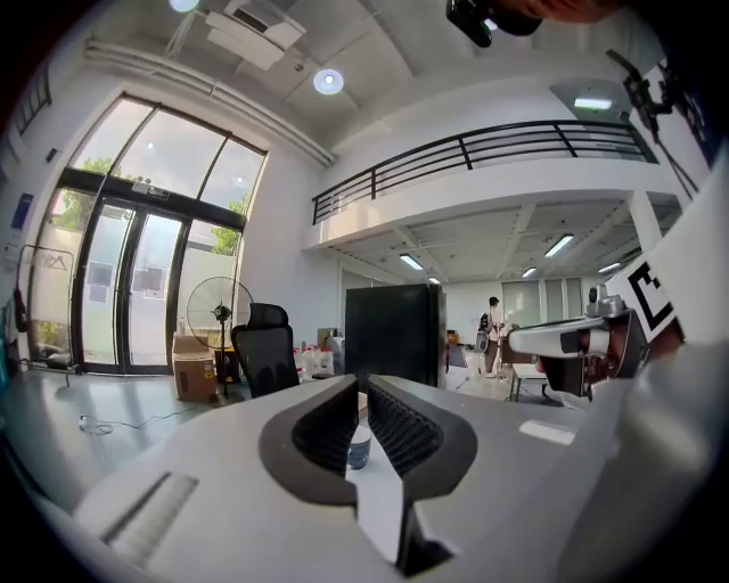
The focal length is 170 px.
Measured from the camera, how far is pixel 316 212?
3448 mm

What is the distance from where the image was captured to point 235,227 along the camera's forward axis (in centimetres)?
244.9

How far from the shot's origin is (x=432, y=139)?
6.953ft

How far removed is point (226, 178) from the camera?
226.4cm

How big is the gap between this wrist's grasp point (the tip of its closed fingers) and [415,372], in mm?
520

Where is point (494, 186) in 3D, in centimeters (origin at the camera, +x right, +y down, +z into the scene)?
(146.2, -116.8, 146.4)

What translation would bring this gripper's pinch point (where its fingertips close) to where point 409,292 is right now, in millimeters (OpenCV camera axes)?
(152, -48, 480)

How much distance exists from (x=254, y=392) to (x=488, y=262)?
201.84 inches

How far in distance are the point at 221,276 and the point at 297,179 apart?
253.8 cm

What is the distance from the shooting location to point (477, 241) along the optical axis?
291.8cm

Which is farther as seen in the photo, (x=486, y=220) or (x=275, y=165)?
(x=275, y=165)

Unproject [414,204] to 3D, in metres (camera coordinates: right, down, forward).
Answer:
(0.646, -1.112, 2.027)

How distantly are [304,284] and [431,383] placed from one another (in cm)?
323.3

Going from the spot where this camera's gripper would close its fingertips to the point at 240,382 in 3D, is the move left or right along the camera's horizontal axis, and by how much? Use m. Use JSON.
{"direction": "left", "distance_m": 1.869}

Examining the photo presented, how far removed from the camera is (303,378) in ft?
7.75

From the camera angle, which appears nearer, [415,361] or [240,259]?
[415,361]

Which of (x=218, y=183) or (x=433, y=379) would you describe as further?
(x=218, y=183)

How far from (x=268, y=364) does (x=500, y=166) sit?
9.590 feet

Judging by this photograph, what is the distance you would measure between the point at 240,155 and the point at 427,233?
394.3cm

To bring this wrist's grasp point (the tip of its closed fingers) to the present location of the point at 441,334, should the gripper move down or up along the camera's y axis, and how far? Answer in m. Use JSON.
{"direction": "down", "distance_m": 0.105}

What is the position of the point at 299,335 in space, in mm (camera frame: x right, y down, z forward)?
(-1272, 882, 3194)

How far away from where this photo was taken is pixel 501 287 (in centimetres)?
486.0

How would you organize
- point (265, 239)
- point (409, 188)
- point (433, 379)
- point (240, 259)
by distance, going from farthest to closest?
point (265, 239)
point (240, 259)
point (409, 188)
point (433, 379)

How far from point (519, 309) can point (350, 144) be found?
671.3 centimetres

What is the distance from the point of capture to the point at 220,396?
1.50 m

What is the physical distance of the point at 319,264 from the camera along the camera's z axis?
12.109ft

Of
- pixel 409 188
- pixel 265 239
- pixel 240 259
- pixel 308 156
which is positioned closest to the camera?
pixel 409 188
